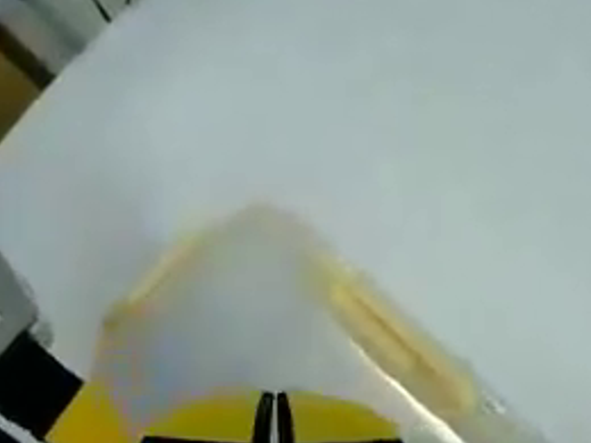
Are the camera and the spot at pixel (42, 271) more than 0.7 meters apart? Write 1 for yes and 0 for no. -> 0
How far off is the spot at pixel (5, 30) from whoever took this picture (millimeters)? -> About 1627 millimeters.
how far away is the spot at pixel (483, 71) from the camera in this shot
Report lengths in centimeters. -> The spot at pixel (483, 71) sits about 25.0 centimeters away.
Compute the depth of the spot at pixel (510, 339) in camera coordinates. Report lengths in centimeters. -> About 18.0 centimeters from the camera.
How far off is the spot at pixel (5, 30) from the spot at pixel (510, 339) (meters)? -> I'd say 2.108 meters.
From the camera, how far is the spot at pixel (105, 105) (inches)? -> 17.6 inches.
